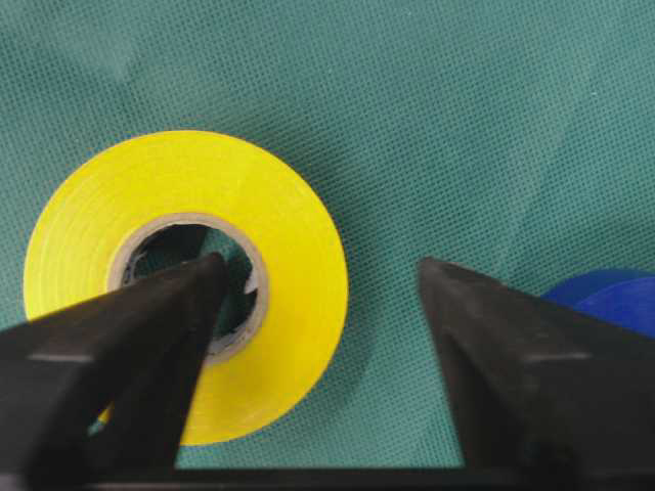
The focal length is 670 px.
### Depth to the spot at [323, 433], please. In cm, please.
The camera is 18.0cm from the spot at [323, 433].

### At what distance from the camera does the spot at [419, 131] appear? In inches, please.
6.9in.

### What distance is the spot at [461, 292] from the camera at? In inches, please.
Maybe 4.8in.

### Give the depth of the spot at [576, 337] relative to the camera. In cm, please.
Roughly 9.6cm from the viewpoint.

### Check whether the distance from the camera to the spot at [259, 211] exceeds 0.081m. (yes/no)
Yes.

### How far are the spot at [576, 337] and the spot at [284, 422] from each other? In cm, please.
roughly 10.0cm

